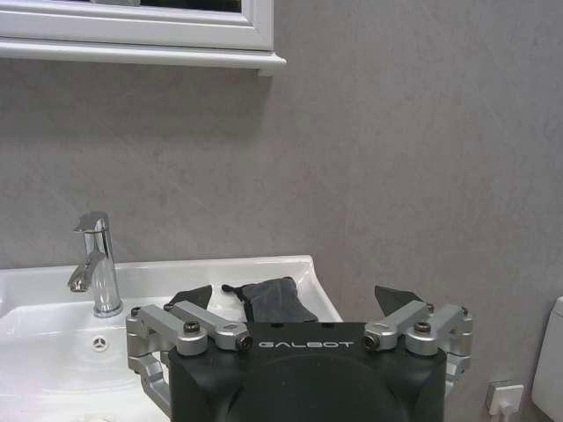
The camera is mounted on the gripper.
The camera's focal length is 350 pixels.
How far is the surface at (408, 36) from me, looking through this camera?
674 millimeters
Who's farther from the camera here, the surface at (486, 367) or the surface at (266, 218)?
The surface at (486, 367)
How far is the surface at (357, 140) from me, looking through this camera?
711 millimeters
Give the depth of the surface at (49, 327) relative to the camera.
597 millimeters
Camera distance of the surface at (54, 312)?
634 millimeters
